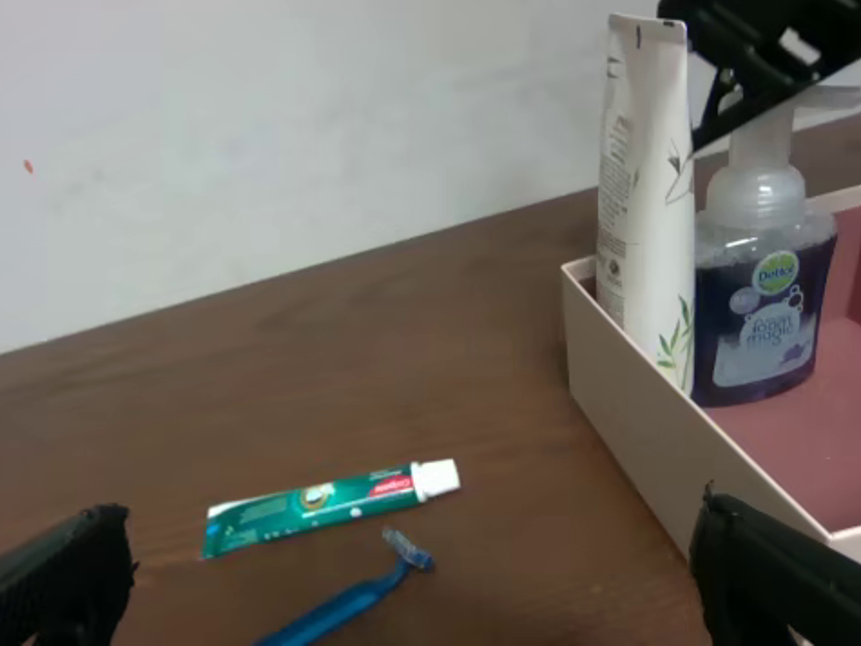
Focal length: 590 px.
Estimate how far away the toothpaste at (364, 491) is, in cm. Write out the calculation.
Actual span ≈ 14.5 cm
Edge pixels: (205, 533), (457, 468)
Span in pixels = √((457 − 205)² + (533 − 468)²) = 260 px
Depth = focal length × actual span / span in pixels = 590 × 14.5 / 260 = 32.9 cm
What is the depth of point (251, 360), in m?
0.485
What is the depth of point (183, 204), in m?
0.561
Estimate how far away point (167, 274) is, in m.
0.592
